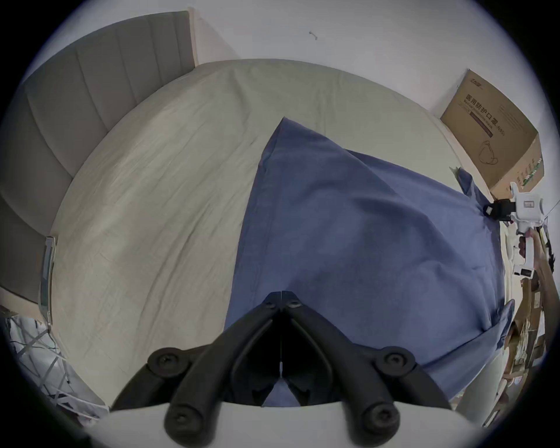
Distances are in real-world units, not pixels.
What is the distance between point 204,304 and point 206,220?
3.15 inches

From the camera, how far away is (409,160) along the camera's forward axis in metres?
0.23

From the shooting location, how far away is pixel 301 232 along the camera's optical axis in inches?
6.58

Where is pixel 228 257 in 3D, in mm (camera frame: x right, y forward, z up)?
(-46, 143, -30)

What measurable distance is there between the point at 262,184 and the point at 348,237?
111mm

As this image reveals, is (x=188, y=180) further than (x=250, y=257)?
Yes

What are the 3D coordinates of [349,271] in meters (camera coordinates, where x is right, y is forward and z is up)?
(0.070, 0.154, -0.048)

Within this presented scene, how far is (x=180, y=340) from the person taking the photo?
0.343 feet

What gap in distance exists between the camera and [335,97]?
0.32 metres

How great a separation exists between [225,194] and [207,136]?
0.397 feet

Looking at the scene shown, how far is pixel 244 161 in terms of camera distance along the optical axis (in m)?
0.19

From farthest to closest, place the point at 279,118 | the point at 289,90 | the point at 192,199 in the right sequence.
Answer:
the point at 289,90, the point at 279,118, the point at 192,199

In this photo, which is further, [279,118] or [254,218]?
[279,118]

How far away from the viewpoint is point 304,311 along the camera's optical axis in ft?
0.27

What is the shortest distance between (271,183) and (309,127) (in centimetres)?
13.3

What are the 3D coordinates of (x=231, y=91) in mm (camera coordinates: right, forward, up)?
(-115, 296, 313)

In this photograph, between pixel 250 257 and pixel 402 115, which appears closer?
pixel 250 257

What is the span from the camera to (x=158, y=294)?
119mm

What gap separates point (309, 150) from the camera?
8.29 inches

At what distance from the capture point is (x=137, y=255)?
0.13 m

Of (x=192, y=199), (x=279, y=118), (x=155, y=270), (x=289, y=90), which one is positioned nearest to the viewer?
(x=155, y=270)

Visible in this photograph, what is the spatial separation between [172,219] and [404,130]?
50.3 centimetres

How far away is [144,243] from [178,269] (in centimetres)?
5.6
